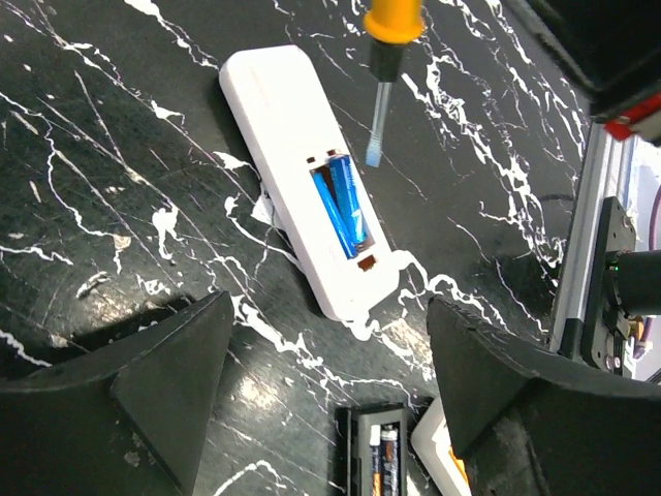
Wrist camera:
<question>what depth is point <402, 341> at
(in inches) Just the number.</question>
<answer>9.1</answer>
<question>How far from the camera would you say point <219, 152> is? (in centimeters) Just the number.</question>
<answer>18.0</answer>
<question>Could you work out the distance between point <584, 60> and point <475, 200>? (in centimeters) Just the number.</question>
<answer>19.9</answer>
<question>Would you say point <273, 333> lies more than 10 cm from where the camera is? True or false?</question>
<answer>True.</answer>
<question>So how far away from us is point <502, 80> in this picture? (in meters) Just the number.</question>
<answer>0.346</answer>
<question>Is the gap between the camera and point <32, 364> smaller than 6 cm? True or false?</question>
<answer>False.</answer>
